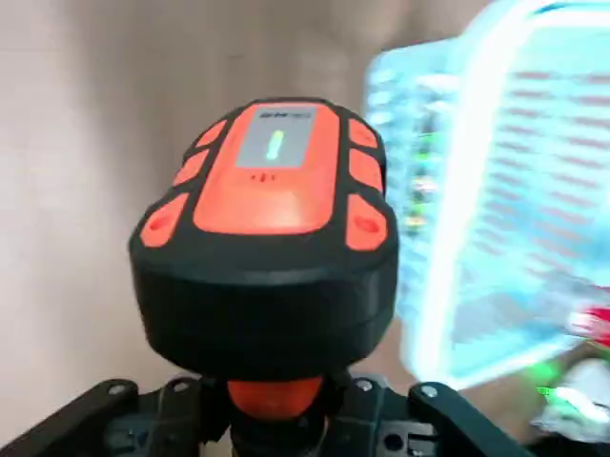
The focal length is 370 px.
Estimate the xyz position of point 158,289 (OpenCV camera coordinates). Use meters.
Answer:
(-0.029, 0.011, 0.073)

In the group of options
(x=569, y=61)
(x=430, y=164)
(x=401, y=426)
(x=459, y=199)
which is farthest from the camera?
(x=569, y=61)

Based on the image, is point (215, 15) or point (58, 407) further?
point (58, 407)

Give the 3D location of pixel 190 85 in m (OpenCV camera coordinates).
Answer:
(-0.101, -0.129, 0.320)

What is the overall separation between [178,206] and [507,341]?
1.273ft

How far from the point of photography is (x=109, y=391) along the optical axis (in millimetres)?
101

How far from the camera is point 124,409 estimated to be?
100mm

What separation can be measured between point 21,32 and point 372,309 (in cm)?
33.3

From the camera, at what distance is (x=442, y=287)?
0.273m

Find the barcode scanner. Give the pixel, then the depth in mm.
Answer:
(272, 239), 75 mm

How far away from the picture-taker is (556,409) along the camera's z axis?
81.5 centimetres

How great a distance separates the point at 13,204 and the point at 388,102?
0.338 meters

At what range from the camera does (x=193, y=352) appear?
0.077 metres

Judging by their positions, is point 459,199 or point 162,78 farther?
point 162,78

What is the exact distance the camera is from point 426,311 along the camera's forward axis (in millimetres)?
288

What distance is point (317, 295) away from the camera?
0.069m

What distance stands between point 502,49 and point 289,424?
0.221m

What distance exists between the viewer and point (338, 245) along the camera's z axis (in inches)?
2.92
